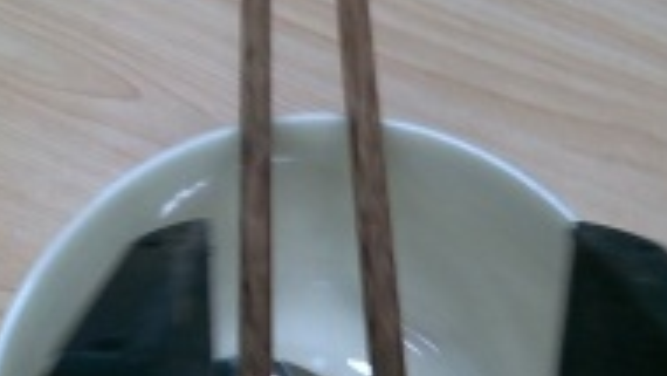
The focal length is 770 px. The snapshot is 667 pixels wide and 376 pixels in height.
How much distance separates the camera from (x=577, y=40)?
0.873 feet

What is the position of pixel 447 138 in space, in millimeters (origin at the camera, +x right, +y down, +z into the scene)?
(23, -10, 157)

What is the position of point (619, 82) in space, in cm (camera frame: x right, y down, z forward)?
(9.5, -3.4, 25.7)

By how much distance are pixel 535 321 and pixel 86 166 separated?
0.467 ft

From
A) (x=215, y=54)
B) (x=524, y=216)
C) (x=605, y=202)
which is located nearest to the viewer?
(x=524, y=216)

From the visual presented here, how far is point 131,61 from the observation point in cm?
25.4

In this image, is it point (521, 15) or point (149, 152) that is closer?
point (149, 152)

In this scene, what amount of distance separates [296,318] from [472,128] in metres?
0.093

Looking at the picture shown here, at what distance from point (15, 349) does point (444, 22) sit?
7.28 inches

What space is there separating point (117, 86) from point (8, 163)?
4.2 centimetres

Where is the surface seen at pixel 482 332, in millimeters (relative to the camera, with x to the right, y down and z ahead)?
(35, 34, 178)

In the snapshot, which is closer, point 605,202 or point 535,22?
point 605,202

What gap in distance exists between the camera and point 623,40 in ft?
0.875

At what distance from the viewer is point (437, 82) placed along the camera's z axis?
255 millimetres

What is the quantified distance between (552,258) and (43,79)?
0.175 meters

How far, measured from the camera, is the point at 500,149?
0.794ft

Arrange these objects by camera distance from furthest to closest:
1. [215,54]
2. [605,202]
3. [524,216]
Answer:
[215,54], [605,202], [524,216]

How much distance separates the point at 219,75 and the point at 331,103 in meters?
0.038

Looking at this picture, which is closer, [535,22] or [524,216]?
[524,216]

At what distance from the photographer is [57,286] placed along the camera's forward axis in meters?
0.143

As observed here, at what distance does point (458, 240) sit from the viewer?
169 millimetres

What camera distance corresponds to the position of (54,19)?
0.262 m

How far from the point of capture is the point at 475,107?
250 millimetres
